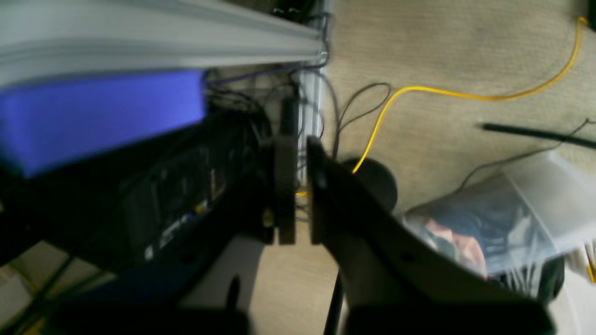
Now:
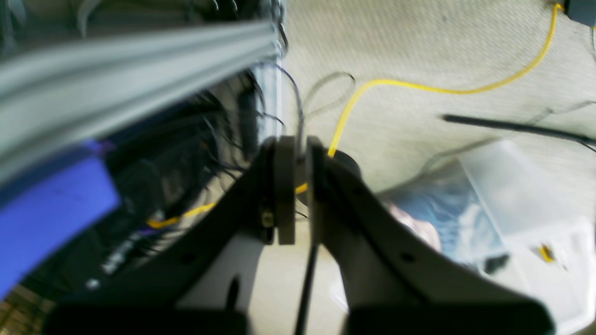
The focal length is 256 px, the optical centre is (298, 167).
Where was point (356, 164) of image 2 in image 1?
[391, 175]
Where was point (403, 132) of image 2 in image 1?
[440, 142]
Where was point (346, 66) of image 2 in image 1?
[384, 77]
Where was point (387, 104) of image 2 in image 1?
[423, 113]
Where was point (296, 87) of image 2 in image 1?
[335, 96]
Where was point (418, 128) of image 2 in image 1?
[456, 137]
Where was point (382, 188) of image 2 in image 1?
[419, 201]
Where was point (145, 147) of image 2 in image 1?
[201, 138]
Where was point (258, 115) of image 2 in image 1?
[299, 121]
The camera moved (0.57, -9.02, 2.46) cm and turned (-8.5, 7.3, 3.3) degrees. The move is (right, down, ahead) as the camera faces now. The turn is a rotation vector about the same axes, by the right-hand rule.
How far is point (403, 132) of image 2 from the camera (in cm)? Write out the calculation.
Same point in image 1: (440, 142)
Lens distortion: small
With the camera's turn undone = (440, 142) rotated by (8.5, -7.3, -3.3) degrees = (400, 98)
Disparity in y = 98 - 132 = -34 px
Pixels from centre = 98 - 167 = -69 px
Depth = (focal length * move down - pixels from centre * move ahead) / disparity = (256 * (-9.02) - (-69) * 2.46) / (-34) = (-2309.12 - (-169.74)) / (-34) = -2139.38 / (-34) = 62.9 cm
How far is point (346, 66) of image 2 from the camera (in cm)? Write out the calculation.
Same point in image 1: (384, 77)
Lens distortion: small
With the camera's turn undone = (384, 77) rotated by (8.5, -7.3, -3.3) degrees = (347, 31)
Disparity in y = 31 - 66 = -35 px
Pixels from centre = 31 - 167 = -136 px
Depth = (focal length * move down - pixels from centre * move ahead) / disparity = (256 * (-9.02) - (-136) * 2.46) / (-35) = (-2309.12 - (-334.56)) / (-35) = -1974.56 / (-35) = 56.4 cm
